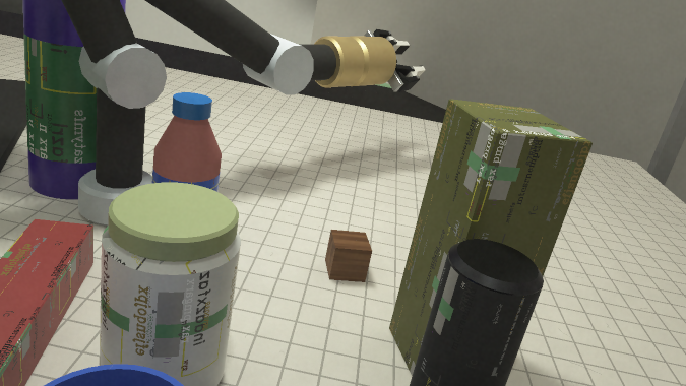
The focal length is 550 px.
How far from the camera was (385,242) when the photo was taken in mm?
588

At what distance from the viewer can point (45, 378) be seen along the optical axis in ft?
1.130

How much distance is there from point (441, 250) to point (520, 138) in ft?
0.314

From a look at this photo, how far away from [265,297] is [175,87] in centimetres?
62.1

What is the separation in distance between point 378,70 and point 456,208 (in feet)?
1.171

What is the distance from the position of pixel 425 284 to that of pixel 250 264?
179mm

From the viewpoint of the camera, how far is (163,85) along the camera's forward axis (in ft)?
1.599

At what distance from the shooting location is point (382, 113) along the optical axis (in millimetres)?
1063

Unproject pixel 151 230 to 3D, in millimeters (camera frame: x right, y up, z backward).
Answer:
(-102, -20, -292)

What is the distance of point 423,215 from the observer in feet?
1.323

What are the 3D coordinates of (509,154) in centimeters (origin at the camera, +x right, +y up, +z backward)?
(9.8, 2.3, -32.3)

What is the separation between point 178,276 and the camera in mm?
294

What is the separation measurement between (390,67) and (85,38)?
1.199 ft

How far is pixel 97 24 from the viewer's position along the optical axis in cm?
43.7

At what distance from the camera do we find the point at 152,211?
30.9 centimetres

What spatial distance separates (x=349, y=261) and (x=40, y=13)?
1.151 feet

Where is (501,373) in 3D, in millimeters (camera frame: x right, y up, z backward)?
(88, -100, -311)

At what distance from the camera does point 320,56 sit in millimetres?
615
